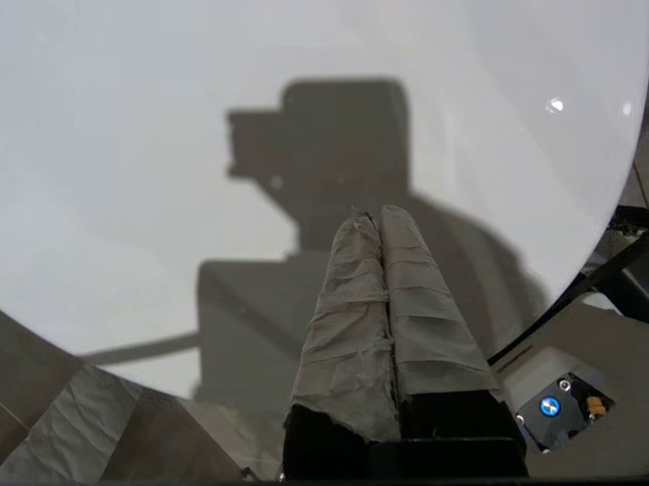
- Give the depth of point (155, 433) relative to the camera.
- 787 mm
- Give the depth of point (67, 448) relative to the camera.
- 500 mm
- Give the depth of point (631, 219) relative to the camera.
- 579 mm
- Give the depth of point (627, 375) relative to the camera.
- 248 mm
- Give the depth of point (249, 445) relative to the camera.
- 955 mm
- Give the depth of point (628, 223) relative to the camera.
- 570 mm
